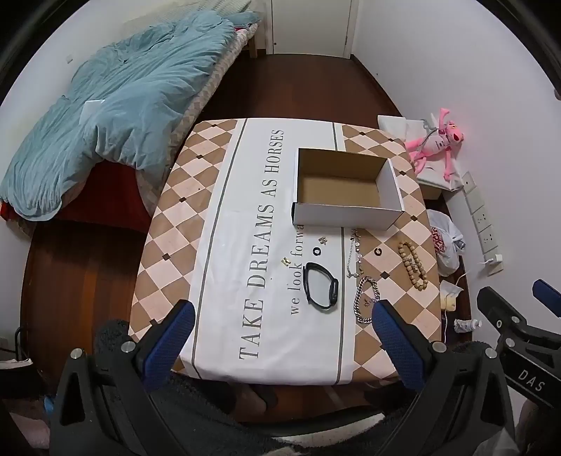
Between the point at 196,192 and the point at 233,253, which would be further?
the point at 196,192

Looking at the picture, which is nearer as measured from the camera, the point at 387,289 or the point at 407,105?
the point at 387,289

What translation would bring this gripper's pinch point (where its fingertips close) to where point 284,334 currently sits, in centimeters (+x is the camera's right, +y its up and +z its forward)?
(0.3, -10.8, 17.0)

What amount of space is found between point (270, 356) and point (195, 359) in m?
0.120

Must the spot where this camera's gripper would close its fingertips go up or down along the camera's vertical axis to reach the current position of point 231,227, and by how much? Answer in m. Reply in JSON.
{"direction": "up", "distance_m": 0.054}

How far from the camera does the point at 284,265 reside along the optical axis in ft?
1.131

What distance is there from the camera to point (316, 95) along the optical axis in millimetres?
1299

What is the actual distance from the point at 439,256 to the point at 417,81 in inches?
40.42

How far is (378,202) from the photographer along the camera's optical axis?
1.287ft

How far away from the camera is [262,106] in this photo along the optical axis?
1.229m

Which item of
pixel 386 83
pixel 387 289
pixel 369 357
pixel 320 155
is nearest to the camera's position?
pixel 369 357

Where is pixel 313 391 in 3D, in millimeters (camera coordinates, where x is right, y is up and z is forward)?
(111, -531, 608)

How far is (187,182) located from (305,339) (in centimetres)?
37.7

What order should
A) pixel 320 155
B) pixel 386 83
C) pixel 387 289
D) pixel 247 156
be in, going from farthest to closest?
pixel 386 83, pixel 247 156, pixel 320 155, pixel 387 289

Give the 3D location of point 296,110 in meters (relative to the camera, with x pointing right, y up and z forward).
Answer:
(0.089, 0.824, 1.209)

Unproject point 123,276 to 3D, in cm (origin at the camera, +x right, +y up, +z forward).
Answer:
(-72.7, -17.2, 78.4)

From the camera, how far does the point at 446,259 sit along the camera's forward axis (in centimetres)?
65.9

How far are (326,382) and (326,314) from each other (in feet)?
0.362

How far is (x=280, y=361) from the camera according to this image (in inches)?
11.16

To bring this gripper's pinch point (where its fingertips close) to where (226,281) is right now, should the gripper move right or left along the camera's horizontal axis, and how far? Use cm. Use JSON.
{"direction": "left", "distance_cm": 8.9}

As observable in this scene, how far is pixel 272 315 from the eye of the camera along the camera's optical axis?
0.312 m

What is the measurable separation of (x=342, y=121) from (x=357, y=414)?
1.405 m

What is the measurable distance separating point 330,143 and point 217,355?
0.484 meters

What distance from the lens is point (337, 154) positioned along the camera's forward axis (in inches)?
14.31

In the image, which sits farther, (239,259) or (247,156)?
(247,156)

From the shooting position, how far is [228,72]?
1505mm

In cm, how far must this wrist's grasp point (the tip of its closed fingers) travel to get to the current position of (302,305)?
20.2
